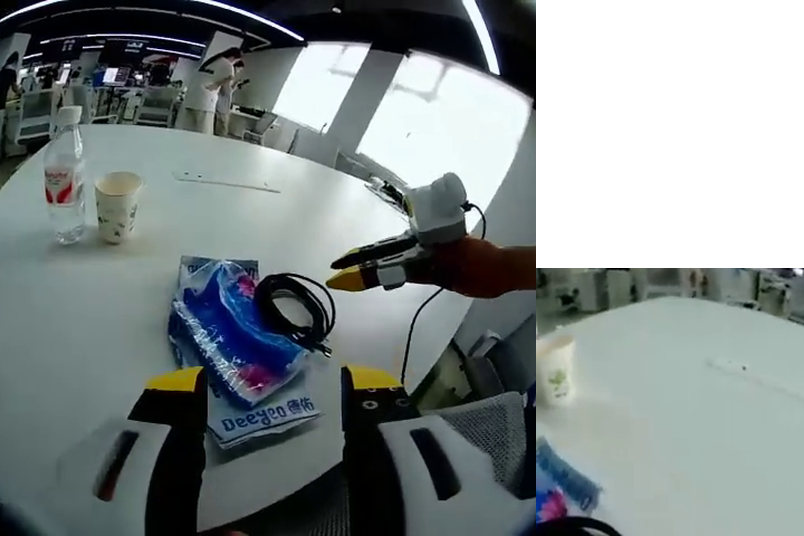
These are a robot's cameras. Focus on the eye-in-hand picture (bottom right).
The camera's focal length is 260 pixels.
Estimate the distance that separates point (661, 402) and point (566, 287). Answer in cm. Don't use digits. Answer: four hundred forty-seven centimetres
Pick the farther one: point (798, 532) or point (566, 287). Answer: point (566, 287)
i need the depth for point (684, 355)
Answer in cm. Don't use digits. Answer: forty-eight centimetres
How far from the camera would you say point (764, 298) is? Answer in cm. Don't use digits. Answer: three hundred three centimetres
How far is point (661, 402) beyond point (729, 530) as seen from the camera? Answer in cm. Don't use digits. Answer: fifteen centimetres
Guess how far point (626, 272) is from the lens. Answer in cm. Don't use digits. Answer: three hundred eleven centimetres
